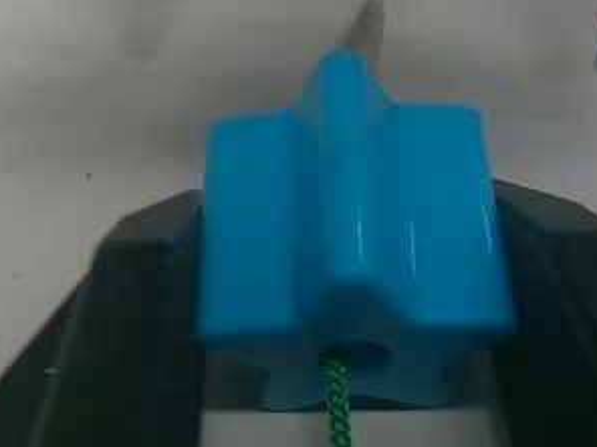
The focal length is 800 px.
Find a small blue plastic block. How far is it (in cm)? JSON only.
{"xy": [353, 246], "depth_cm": 7.2}
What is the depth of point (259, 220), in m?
0.081
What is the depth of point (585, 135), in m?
0.113
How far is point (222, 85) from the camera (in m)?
0.126
